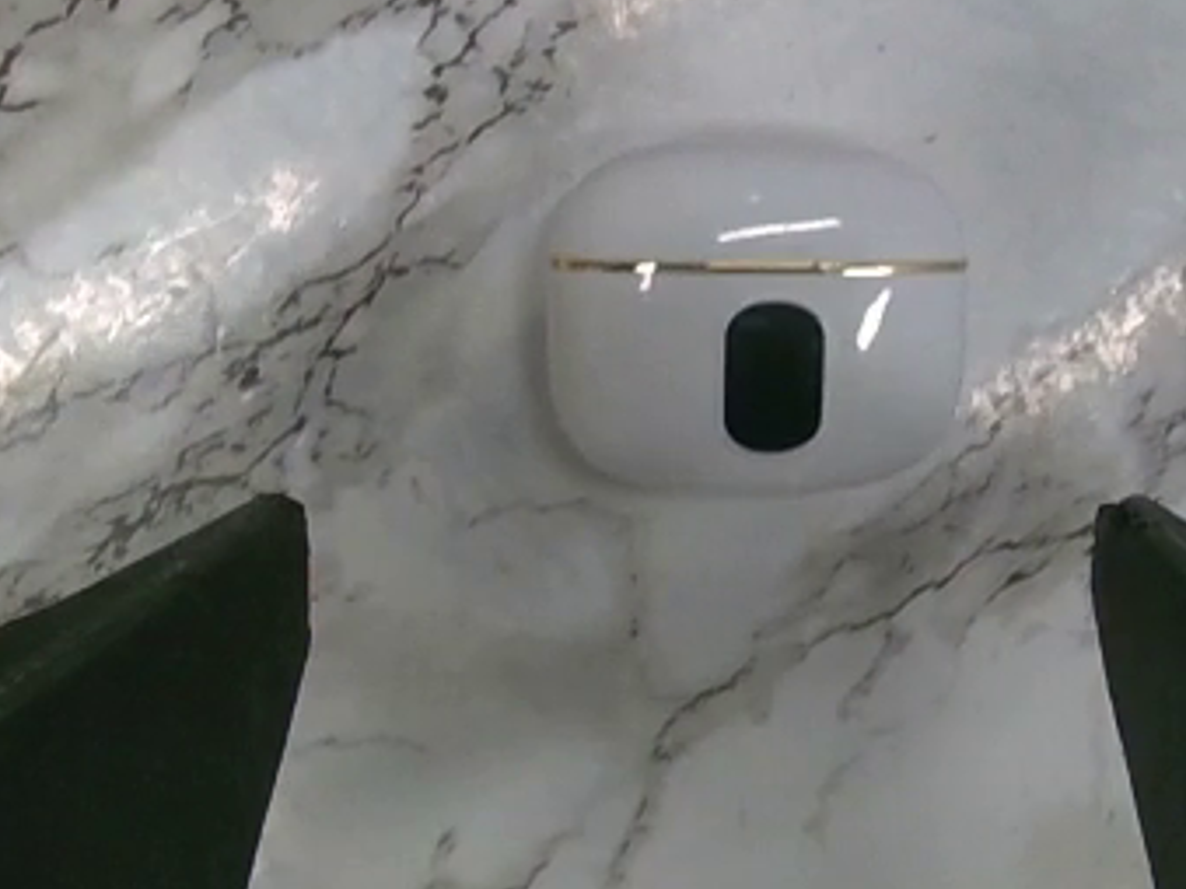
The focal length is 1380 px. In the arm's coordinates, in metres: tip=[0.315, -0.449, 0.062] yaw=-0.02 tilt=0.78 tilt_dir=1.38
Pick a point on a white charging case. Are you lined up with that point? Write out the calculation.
White charging case: pixel (757, 285)
Going straight down, the gripper lands at: (681, 484)
Error right in the image ≈ 0.008 m
Error up in the image ≈ 0.025 m
Image right, in the arm's axes = (cos(yaw), sin(yaw)) = (cos(-0.02), sin(-0.02)) = (1.000, -0.020)
Image up, in the arm's axes = (-sin(yaw), cos(yaw)) = (0.020, 1.000)
Move = error right × image right + error up × image up = 0.008 × (1.000, -0.020) + 0.025 × (0.020, 1.000) = (0.009, 0.025) m
Target = tip + move = (0.315, -0.449) + (0.009, 0.025) = (0.324, -0.424) m
Length of the move = √(0.009² + 0.025²) = 0.027 m
Lined up (within 0.02 m)? 0.027 ≥ 0.02, so no
